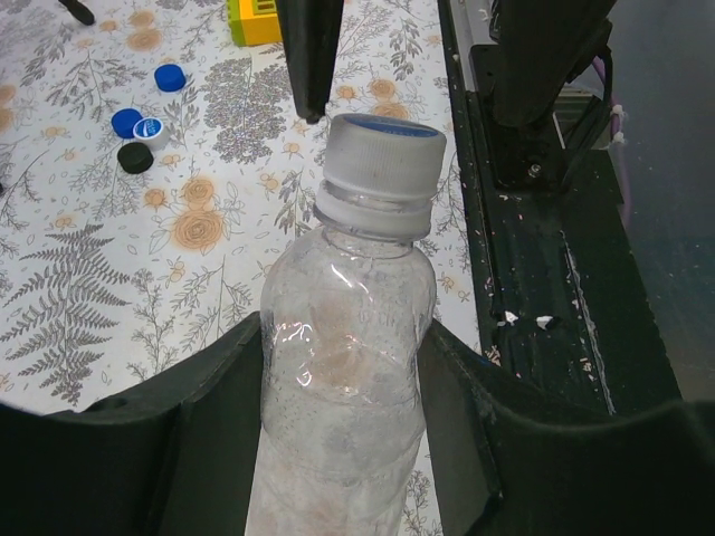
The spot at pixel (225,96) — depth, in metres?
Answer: That's 0.458 m.
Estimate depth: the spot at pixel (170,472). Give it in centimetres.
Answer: 6.8 cm.
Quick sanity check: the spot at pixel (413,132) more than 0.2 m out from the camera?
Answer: no
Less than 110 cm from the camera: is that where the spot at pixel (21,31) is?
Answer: yes
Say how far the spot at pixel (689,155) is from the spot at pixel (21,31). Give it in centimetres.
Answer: 74.2 cm or so.
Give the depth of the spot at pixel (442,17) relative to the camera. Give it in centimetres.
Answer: Close to 52.6 cm.
